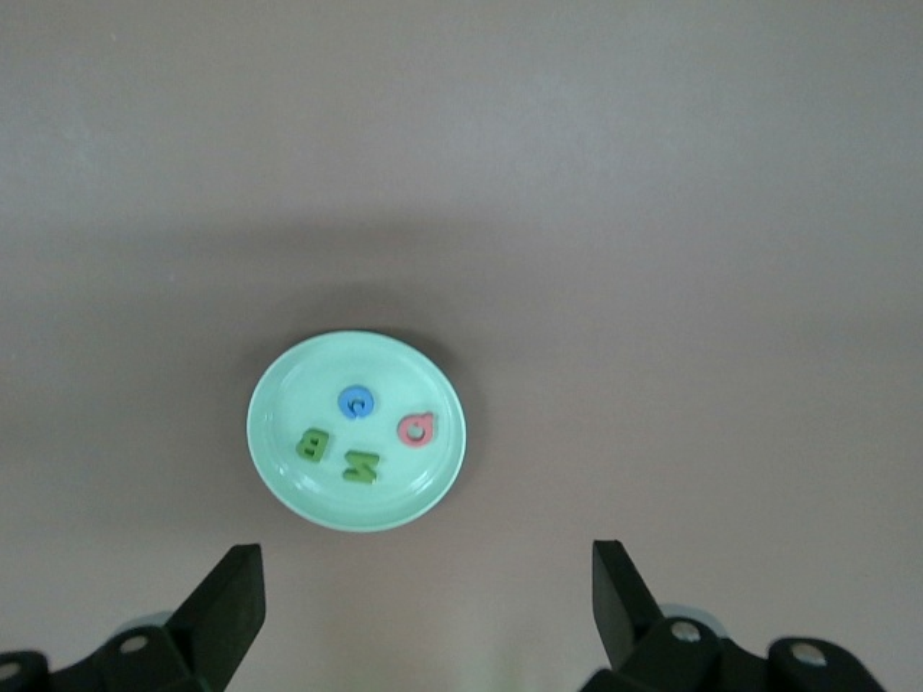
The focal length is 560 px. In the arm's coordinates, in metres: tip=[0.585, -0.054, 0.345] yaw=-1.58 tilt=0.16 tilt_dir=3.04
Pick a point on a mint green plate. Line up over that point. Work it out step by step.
Mint green plate: pixel (382, 464)
Going straight down, the gripper lands at: (454, 307)
Gap right in the image ~ -0.071 m
Gap up in the image ~ -0.154 m
Image right, in the arm's axes = (cos(yaw), sin(yaw)) = (cos(-1.58), sin(-1.58)) = (-0.009, -1.000)
Image up, in the arm's axes = (-sin(yaw), cos(yaw)) = (1.000, -0.009)
Move = gap right * image right + gap up * image up = -0.071 * (-0.009, -1.000) + (-0.154) * (1.000, -0.009) = (-0.153, 0.072) m
New position = tip + move = (0.585, -0.054) + (-0.153, 0.072) = (0.432, 0.018) m
Distance to move = sqrt((-0.153)**2 + 0.072**2) = 0.169 m
Lined up before moving (within 0.02 m)? 0.169 >= 0.02, so no
